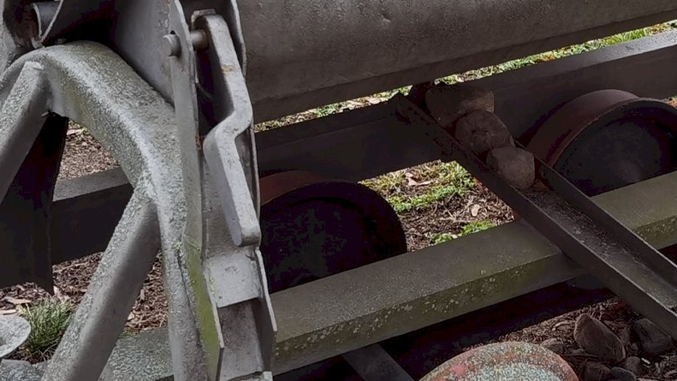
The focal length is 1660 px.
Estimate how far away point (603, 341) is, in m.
3.88
